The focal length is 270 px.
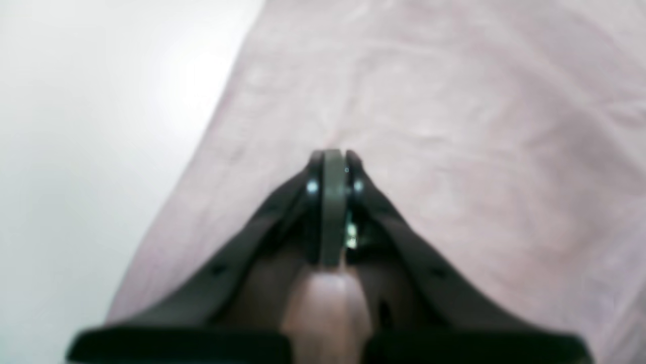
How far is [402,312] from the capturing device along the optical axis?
0.067m

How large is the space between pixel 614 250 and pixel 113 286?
0.239 meters

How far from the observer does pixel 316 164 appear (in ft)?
0.335

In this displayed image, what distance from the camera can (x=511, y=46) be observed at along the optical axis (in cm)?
14.6

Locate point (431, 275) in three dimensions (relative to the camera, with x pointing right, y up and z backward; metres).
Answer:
(0.023, -0.021, -0.062)

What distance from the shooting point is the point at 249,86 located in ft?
0.422

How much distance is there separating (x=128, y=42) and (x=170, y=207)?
0.243ft

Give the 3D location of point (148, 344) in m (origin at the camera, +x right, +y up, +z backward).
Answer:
(-0.026, -0.023, -0.038)

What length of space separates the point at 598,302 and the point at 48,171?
26.4cm

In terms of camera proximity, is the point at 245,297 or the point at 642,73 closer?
the point at 245,297

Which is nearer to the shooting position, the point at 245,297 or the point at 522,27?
the point at 245,297

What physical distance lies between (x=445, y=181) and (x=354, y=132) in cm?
5.2

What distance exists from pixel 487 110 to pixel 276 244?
12.9cm

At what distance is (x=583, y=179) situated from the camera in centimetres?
14.3

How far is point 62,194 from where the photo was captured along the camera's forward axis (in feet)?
0.369

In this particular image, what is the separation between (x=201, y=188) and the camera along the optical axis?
0.123 meters

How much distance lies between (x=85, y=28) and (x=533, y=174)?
0.223 metres

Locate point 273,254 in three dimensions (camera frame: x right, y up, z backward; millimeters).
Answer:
(-15, -19, -76)

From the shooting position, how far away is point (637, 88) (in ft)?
0.485

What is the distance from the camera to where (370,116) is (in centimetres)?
13.6
